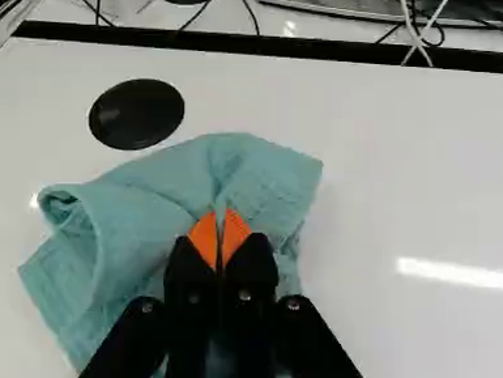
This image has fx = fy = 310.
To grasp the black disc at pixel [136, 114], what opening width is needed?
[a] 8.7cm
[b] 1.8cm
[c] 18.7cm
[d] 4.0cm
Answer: a
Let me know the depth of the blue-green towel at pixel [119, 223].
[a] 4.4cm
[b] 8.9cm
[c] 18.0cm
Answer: c
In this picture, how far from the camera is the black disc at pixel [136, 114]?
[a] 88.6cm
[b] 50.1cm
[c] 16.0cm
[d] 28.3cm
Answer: d
